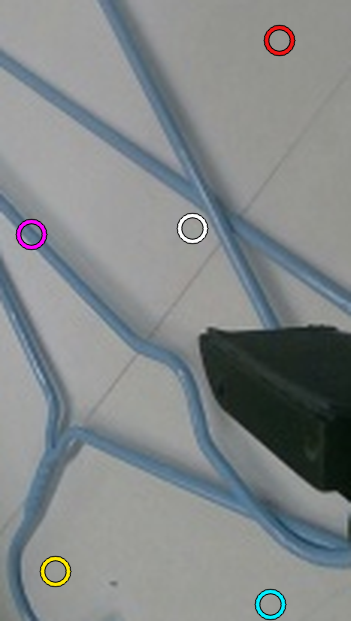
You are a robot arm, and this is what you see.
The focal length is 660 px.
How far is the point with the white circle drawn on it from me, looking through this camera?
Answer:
Roughly 20 centimeters from the viewpoint.
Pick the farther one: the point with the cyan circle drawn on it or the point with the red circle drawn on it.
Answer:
The point with the cyan circle drawn on it is further.
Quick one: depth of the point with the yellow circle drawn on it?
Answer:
28 centimeters from the camera.
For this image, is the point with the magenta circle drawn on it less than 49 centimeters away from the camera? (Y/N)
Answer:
Y
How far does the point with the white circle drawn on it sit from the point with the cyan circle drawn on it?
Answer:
Looks like 11 centimeters.
